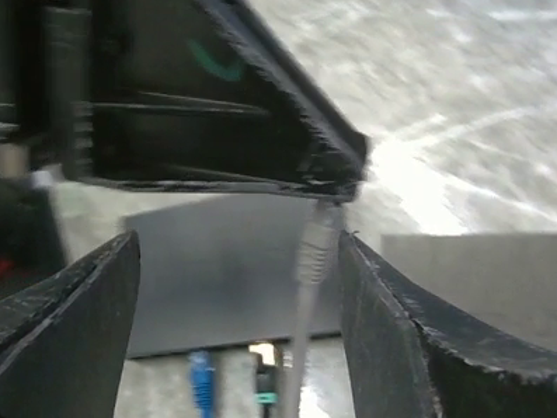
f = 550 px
Query: whats closer to the camera pixel [275, 125] or pixel [479, 309]
Result: Pixel [275, 125].
Query: I'd like the distance from the camera to pixel [365, 69].
Result: Around 40.4 cm.
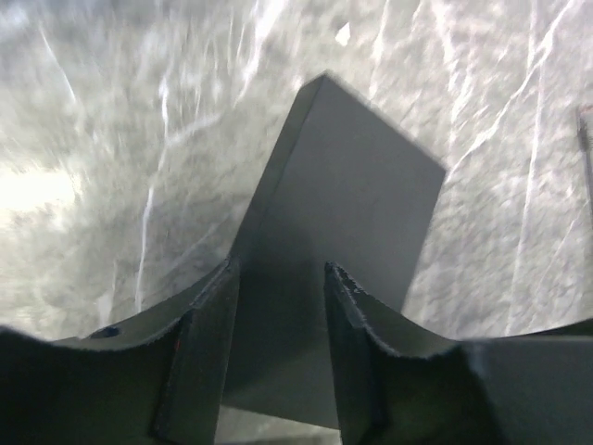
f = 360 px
Query: whats closer to the camera pixel [170, 420] or pixel [19, 169]
Result: Pixel [170, 420].
Query: I'd like the distance from the camera to pixel [447, 269].
Result: Around 25.8 cm.
